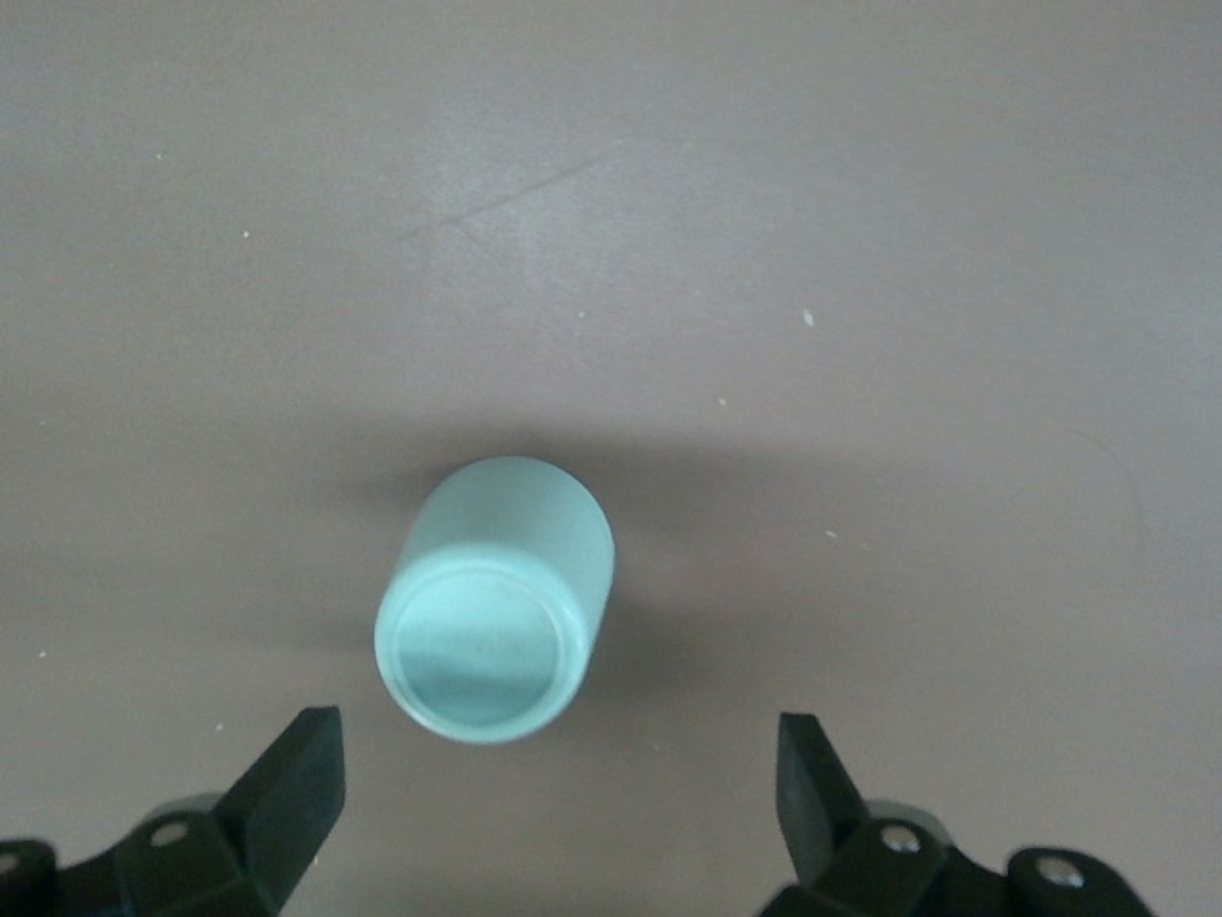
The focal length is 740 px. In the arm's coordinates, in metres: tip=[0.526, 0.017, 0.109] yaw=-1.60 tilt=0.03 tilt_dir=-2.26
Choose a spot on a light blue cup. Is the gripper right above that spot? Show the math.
Light blue cup: pixel (489, 616)
Going straight down, the gripper lands at: (570, 674)
Offset right in the image ≈ -0.021 m
Offset up in the image ≈ 0.017 m
Image right, in the arm's axes = (cos(yaw), sin(yaw)) = (cos(-1.60), sin(-1.60)) = (-0.029, -1.000)
Image up, in the arm's axes = (-sin(yaw), cos(yaw)) = (1.000, -0.029)
Move = offset right × image right + offset up × image up = -0.021 × (-0.029, -1.000) + 0.017 × (1.000, -0.029) = (0.018, 0.021) m
Goal = tip + move = (0.526, 0.017) + (0.018, 0.021) = (0.544, 0.038) m
Length of the move = √(0.018² + 0.021²) = 0.028 m
Lined up (within 0.02 m)? 0.028 ≥ 0.02, so no
